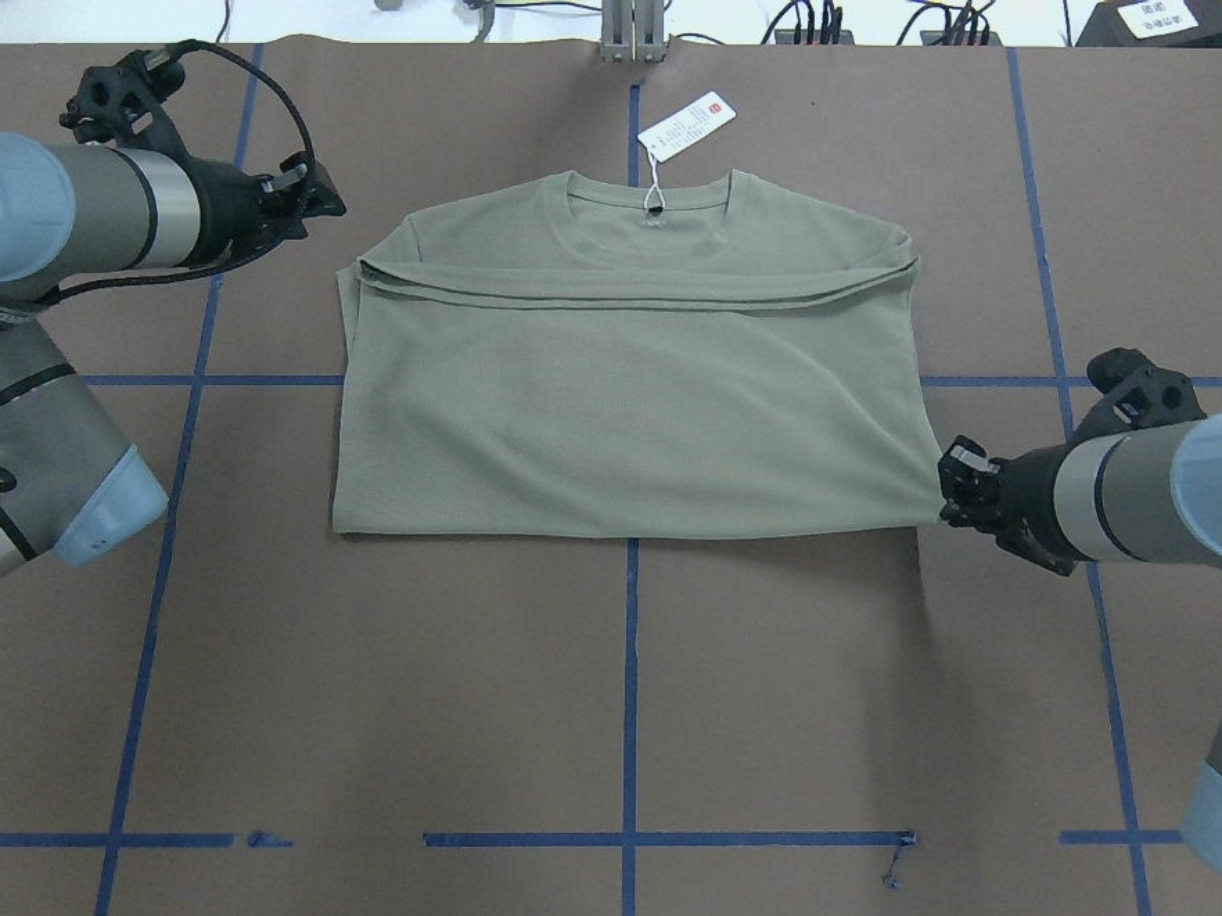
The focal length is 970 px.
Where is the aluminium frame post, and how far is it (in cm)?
(632, 31), 99.2 cm
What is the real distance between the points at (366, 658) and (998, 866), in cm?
53.3
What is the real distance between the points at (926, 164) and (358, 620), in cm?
70.9
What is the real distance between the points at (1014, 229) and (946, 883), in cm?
62.3
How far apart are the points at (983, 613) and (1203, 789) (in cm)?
30.9
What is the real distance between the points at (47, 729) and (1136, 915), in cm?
87.2
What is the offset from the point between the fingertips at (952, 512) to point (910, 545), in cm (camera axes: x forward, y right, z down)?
7.2, -1.5, 3.0
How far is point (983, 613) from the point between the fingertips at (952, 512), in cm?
10.7
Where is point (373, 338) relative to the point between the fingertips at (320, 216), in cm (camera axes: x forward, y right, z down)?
6.6, 2.5, 9.2
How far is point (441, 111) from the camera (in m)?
1.012
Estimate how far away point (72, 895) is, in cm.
73.5
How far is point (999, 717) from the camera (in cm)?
79.4
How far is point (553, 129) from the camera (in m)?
1.000
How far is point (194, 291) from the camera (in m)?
0.930
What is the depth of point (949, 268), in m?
0.942
